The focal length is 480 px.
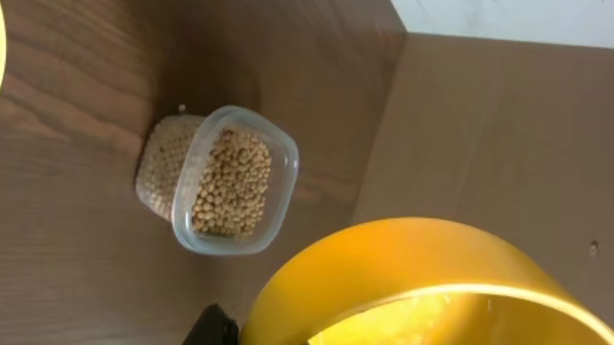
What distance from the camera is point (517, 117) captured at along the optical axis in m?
0.82

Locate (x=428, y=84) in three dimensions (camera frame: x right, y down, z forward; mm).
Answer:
(211, -155, 874)

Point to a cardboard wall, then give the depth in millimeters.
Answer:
(511, 164), 810 millimeters

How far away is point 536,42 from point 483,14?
0.381ft

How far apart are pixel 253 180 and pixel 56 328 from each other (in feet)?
0.68

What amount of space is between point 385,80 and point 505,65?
0.19 m

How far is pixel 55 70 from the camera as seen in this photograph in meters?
0.29

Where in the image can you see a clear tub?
[281, 202]

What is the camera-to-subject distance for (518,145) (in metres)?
0.81

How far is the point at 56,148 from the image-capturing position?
0.31 meters

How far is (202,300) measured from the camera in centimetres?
52.8

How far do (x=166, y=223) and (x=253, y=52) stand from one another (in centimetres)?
19.5

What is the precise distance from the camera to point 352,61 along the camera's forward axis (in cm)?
71.5

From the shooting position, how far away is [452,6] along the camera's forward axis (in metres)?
0.77

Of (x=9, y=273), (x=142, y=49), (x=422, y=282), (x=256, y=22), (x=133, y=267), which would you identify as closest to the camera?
(x=422, y=282)

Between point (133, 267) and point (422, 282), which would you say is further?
point (133, 267)

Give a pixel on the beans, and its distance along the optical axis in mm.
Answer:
(232, 186), 426 mm

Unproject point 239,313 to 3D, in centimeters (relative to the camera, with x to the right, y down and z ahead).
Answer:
(-8.8, 18.1, 61.4)

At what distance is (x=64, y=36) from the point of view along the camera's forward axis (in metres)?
0.29

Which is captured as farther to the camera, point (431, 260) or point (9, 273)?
point (9, 273)
